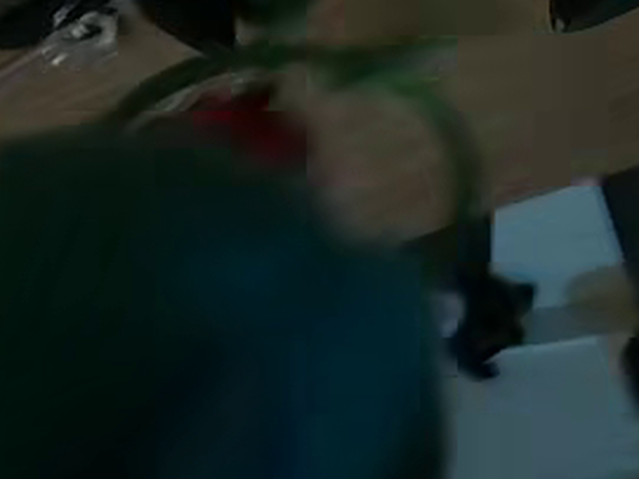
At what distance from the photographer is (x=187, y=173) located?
9.3cm

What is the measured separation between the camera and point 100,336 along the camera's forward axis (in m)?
0.082

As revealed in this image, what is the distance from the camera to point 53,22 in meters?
0.271

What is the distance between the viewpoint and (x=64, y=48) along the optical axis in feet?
0.932
